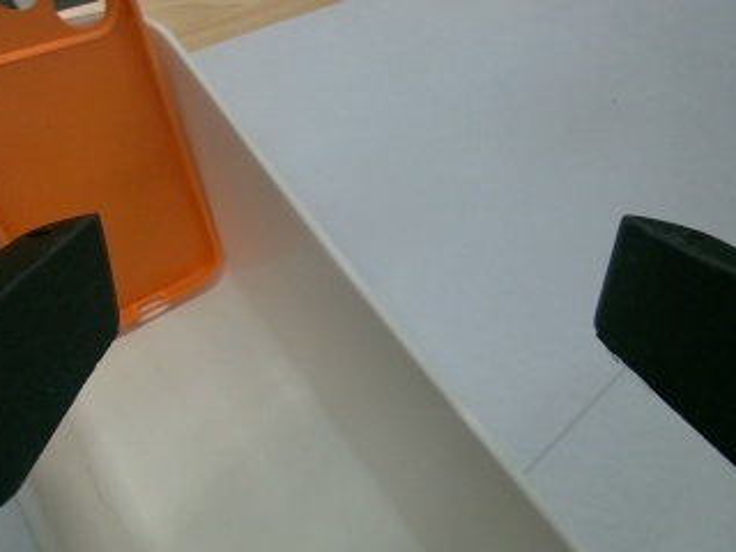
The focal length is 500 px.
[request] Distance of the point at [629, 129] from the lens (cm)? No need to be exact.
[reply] It's roughly 36 centimeters from the lens.
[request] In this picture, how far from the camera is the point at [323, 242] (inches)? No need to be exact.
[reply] 6 inches.
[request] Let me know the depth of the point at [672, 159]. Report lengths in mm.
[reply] Estimated at 355 millimeters.
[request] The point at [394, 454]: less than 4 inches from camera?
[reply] no
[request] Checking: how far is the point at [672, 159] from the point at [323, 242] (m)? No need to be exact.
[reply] 0.31 meters or so.
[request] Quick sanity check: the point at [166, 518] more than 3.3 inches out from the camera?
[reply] yes
